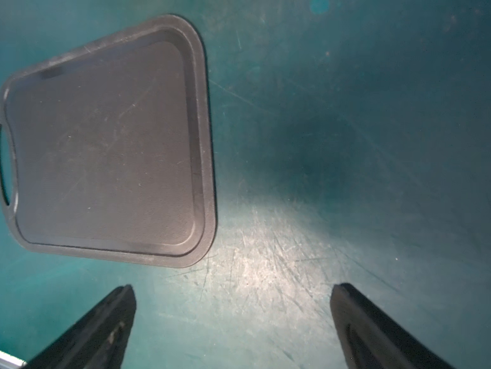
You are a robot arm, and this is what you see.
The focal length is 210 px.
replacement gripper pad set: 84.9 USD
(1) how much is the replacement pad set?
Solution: The replacement gripper pad set costs 84.9 USD.
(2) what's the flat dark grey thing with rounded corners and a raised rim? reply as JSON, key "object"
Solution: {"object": "cutting board"}
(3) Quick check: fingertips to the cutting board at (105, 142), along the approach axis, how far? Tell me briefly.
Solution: About 150 millimeters along the axis.
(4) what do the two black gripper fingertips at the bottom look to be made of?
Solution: Rubber or plastic
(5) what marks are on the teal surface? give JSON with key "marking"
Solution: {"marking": "scratches and scuffs"}
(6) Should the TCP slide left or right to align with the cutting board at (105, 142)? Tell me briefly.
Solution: The cutting board at (105, 142)? left.
